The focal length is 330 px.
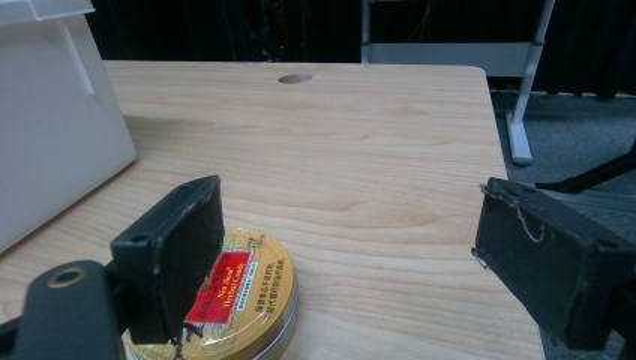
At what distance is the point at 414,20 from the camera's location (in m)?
1.628

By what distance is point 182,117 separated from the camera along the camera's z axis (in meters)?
0.368

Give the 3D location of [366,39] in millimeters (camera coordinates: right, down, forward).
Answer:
(230, -653, 1517)

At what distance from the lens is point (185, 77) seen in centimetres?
52.2

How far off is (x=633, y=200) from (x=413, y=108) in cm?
121.5

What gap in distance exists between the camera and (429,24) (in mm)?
1621

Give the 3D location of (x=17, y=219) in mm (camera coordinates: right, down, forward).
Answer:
(-183, 25, 198)

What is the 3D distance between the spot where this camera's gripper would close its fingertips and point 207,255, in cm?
4.8

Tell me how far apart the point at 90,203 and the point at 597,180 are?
1369 millimetres

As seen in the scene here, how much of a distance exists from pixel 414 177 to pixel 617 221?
117.4 cm

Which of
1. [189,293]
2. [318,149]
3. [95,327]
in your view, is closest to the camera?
[95,327]

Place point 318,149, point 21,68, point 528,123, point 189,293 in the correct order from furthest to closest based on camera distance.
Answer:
point 528,123, point 318,149, point 21,68, point 189,293

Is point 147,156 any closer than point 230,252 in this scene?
No

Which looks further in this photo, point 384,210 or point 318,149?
point 318,149

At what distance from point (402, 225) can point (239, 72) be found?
0.418 m

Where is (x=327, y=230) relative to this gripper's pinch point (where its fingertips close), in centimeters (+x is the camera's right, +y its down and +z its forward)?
(-0.3, 2.3, 8.2)

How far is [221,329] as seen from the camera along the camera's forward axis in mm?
119

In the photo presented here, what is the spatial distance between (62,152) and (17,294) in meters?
0.092

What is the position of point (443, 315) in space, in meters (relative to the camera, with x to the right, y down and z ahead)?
(0.055, 0.060, 0.143)

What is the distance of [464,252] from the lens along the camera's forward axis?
0.565 ft

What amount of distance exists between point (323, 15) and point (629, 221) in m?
1.599

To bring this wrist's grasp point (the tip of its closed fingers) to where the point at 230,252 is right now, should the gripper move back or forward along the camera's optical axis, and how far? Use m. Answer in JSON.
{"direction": "forward", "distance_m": 0.039}

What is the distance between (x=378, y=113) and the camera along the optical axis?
34.0cm

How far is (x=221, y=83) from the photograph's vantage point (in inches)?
18.67

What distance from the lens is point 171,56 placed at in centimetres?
204.4

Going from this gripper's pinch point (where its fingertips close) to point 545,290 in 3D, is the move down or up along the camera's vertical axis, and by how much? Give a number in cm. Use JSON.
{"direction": "down", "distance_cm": 1.9}

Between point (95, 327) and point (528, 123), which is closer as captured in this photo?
point (95, 327)
